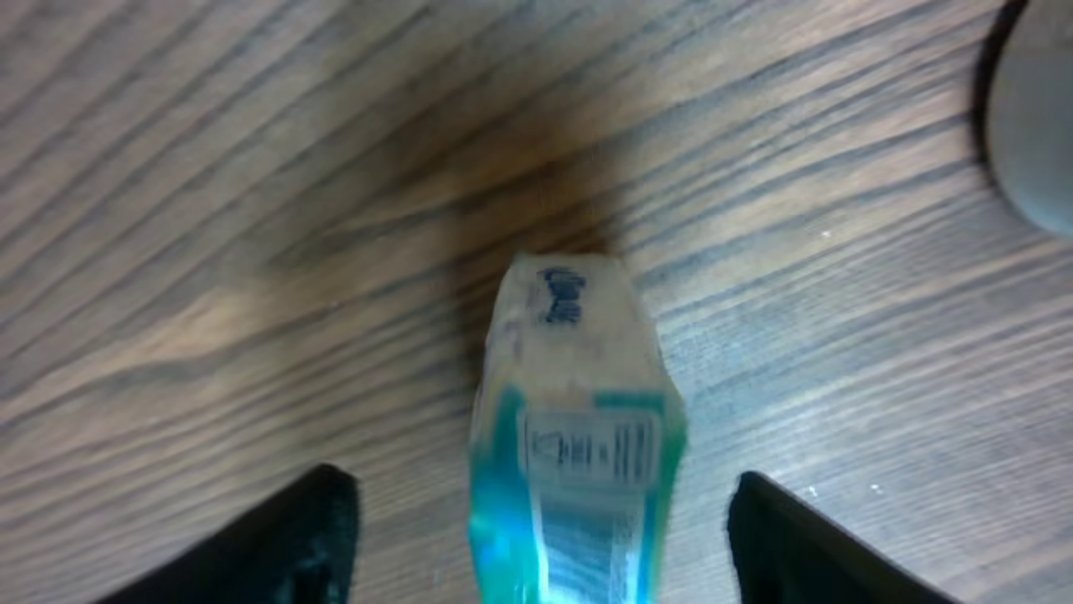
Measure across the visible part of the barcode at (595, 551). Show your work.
Actual size ≈ 1.3 cm
Edges: (544, 551), (636, 551)
Size in the image = 636 - 544 = 92 px
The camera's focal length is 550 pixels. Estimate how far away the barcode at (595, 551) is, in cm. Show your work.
Distance from the camera = focal length × actual size / size in the image = 550 × 1.3 / 92 = 7.8 cm
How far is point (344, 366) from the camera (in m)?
0.127
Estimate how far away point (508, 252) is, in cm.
11.6
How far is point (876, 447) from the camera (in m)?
0.140
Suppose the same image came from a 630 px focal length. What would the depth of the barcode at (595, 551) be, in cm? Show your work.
Distance from the camera = focal length × actual size / size in the image = 630 × 1.3 / 92 = 8.9 cm
